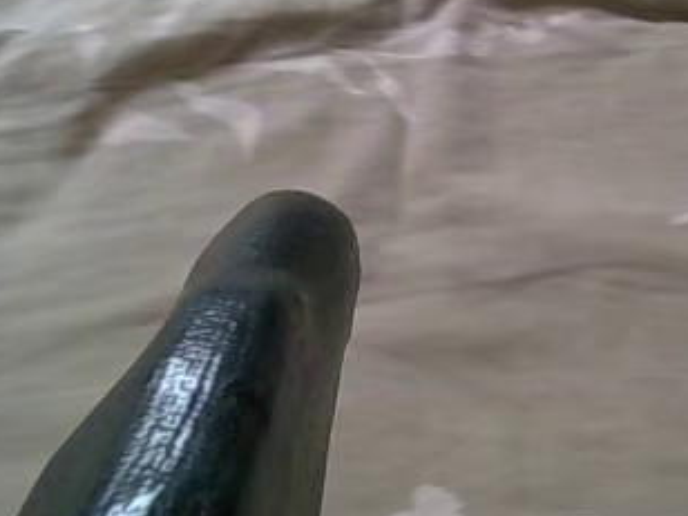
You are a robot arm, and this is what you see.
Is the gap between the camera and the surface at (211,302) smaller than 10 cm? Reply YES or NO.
YES
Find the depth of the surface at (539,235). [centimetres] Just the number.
28.4
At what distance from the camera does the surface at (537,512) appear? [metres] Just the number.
0.239
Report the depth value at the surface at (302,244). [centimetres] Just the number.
9.2
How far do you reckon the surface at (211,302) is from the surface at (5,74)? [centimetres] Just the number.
30.7
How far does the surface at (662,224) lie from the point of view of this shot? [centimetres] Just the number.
27.8
